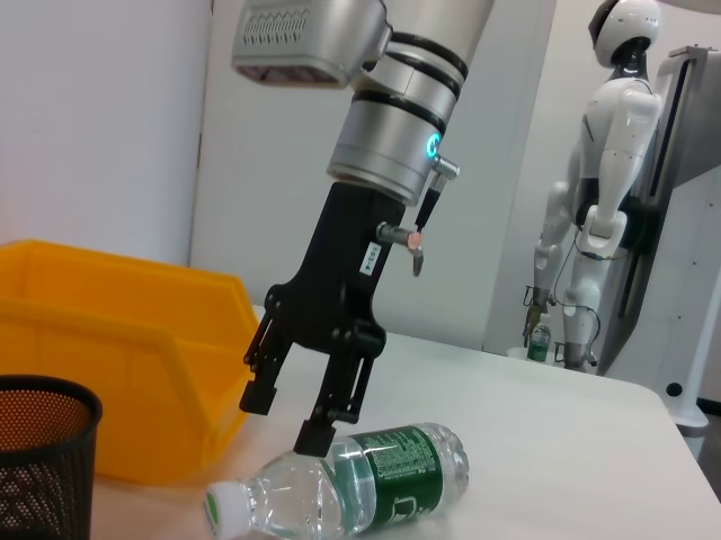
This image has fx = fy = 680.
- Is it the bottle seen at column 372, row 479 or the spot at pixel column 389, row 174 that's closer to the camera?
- the spot at pixel column 389, row 174
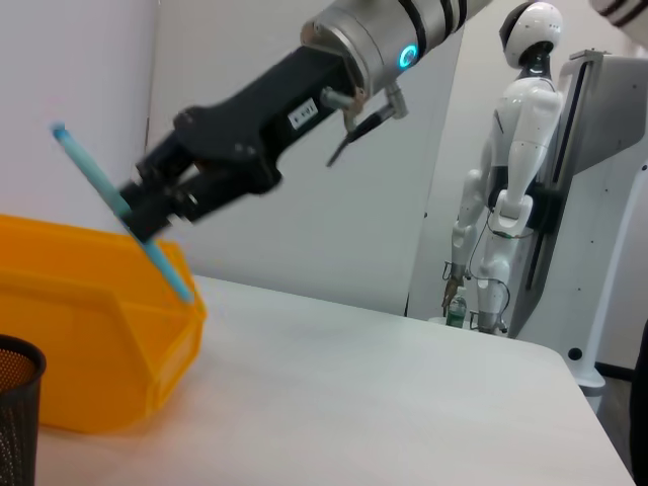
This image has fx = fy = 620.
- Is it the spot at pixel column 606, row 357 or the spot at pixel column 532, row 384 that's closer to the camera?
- the spot at pixel column 532, row 384
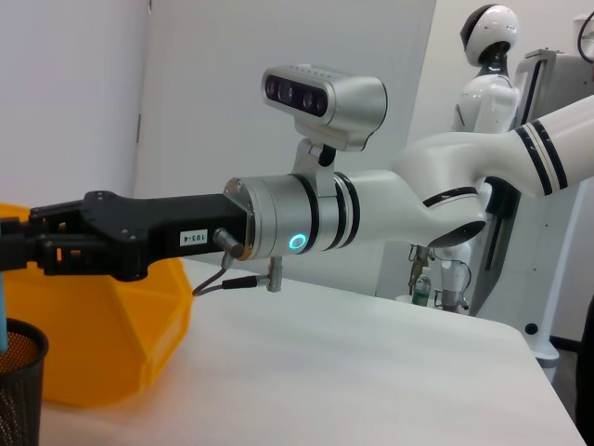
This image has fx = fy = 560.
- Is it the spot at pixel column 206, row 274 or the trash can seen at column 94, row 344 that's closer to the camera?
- the trash can seen at column 94, row 344
